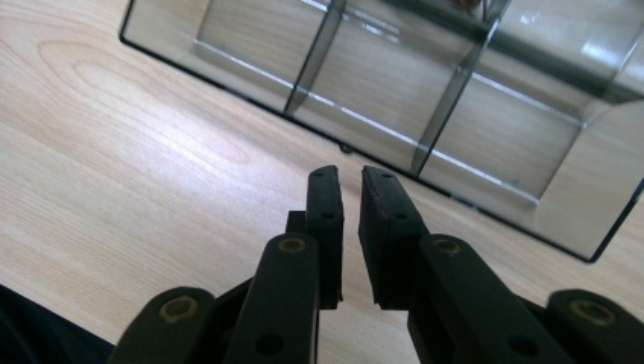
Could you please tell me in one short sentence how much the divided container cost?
I can't tell its price from the photo.

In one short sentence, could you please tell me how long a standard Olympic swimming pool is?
A standard Olympic swimming pool is 50 metres long.

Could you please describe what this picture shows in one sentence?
A black two-fingered gripper points towards a clear, smoky plastic tray with compartments on a light wood-grain surface.

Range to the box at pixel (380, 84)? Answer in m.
0.152

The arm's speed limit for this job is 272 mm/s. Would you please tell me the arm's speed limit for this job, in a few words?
272 mm/s.

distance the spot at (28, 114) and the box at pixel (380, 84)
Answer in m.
0.187

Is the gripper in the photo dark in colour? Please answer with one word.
Yes

